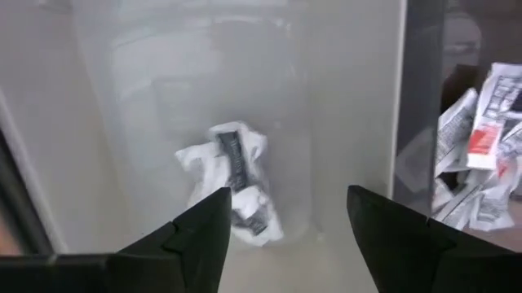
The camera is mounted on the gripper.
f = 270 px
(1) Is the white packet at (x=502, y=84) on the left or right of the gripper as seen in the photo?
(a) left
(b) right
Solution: (b)
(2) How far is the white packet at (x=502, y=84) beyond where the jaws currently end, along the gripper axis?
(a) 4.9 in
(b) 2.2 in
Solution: (b)
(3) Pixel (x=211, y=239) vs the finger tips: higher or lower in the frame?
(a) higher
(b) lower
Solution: (b)
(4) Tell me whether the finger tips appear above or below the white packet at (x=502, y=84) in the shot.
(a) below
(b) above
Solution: (a)
